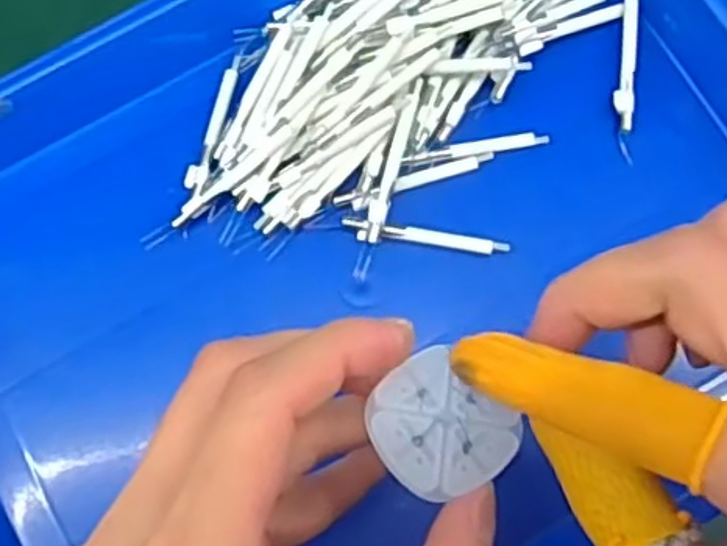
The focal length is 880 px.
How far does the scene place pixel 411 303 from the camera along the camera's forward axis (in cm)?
31.7

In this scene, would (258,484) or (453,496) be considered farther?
(453,496)

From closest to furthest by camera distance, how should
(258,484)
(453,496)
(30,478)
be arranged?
(258,484) < (453,496) < (30,478)

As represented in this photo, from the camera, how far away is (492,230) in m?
0.317

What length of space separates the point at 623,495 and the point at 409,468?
49 mm

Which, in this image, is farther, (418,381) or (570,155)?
(570,155)

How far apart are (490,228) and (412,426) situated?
120mm

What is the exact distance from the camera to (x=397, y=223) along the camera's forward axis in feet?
1.033

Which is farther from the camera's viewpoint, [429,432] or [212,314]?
[212,314]

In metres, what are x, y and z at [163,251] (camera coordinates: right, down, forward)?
(-0.072, -0.008, 0.315)

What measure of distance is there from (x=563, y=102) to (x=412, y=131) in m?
0.059

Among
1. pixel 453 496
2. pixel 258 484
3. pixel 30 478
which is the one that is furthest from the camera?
pixel 30 478

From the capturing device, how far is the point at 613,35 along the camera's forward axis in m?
0.334

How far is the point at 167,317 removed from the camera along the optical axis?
0.314 meters

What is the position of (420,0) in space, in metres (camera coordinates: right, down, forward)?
(0.020, -0.097, 0.319)

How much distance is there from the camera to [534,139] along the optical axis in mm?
325

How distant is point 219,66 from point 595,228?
0.151 m

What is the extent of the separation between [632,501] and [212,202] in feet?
0.583

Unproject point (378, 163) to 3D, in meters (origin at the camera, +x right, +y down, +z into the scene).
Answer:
(0.005, -0.039, 0.313)

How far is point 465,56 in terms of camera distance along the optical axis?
0.325 meters

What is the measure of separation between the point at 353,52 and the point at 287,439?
0.172m

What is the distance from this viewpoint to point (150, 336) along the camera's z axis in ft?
1.027

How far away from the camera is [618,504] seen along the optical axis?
0.659 feet
